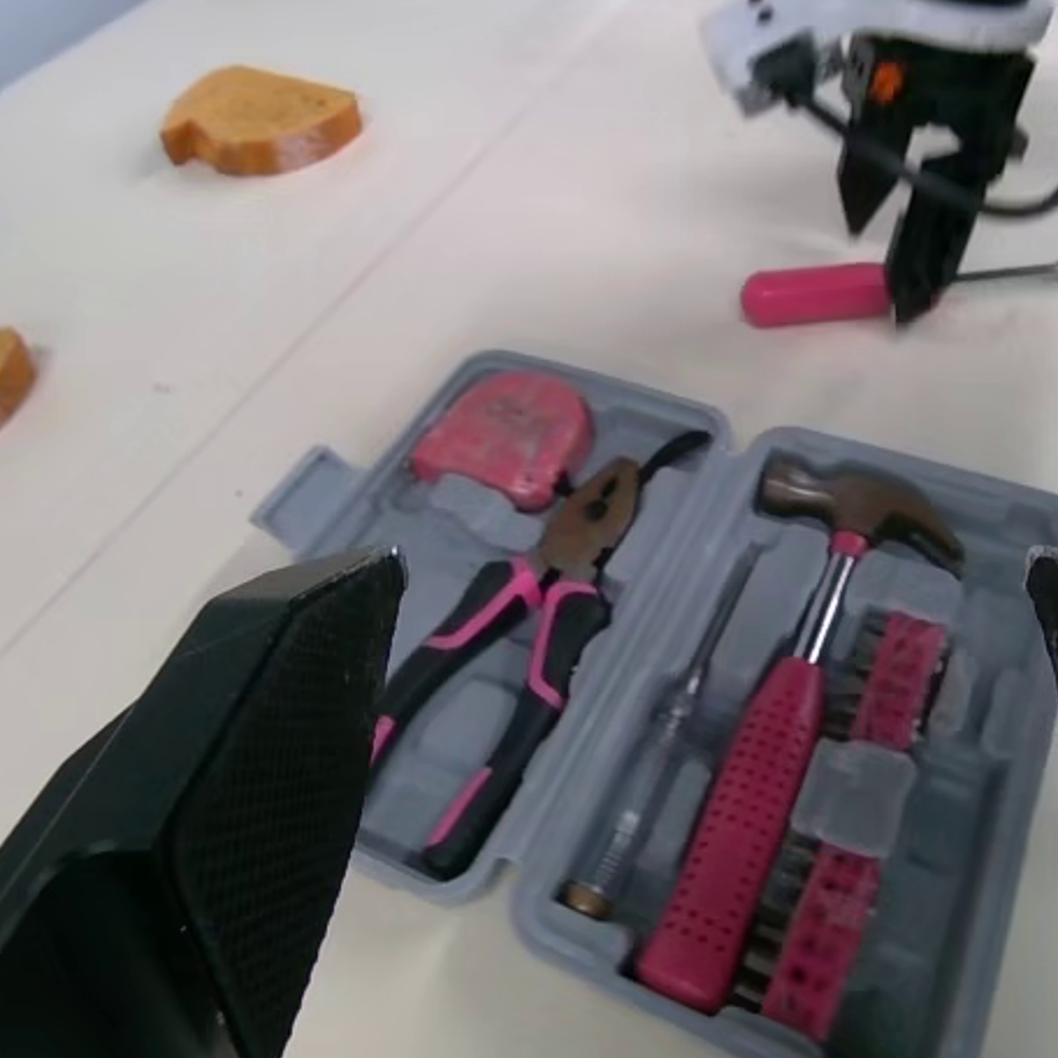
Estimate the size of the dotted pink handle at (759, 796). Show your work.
Physical span ≈ 10.2 cm
Edges: (673, 999), (815, 667)
Span in pixels = sqrt((815 - 673)^2 + (999 - 667)^2) = 361 px
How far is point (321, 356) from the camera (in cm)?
43.0
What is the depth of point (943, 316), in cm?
40.9
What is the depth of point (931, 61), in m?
0.321
